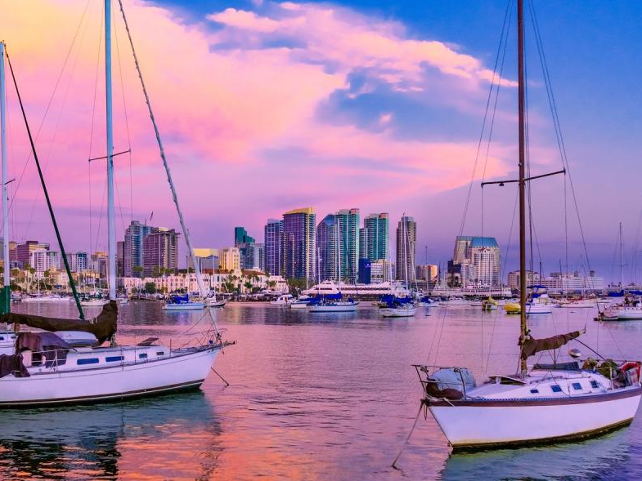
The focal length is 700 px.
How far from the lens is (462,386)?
2383 cm

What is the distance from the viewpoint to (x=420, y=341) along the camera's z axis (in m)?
77.3

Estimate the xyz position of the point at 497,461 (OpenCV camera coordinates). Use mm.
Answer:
(5915, 7427, 23777)

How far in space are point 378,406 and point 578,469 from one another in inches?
508

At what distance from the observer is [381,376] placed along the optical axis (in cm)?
4695

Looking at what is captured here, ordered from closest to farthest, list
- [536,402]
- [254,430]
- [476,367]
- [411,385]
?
[536,402] → [254,430] → [411,385] → [476,367]

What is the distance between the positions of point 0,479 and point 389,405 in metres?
19.2

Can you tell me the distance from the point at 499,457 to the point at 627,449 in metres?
5.73

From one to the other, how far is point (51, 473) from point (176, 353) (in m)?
14.2

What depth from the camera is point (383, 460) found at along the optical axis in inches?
961

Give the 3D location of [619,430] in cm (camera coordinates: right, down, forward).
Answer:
(1207, 771, 2876)

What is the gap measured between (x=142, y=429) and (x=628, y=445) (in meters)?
19.0

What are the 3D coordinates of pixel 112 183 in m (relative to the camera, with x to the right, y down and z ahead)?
(-10.71, -2.94, 35.93)

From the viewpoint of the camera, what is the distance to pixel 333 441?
27.1 m

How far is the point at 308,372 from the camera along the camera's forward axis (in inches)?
1911

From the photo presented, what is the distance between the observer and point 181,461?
23919 mm

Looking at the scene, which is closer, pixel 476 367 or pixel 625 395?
pixel 625 395

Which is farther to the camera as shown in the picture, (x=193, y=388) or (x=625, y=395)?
(x=193, y=388)

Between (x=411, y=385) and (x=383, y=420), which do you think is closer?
(x=383, y=420)

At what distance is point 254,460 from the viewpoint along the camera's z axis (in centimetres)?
2424

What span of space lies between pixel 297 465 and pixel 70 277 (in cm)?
2563

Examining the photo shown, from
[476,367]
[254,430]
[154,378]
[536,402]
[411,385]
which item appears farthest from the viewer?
[476,367]

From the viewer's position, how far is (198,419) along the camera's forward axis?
31.0 meters
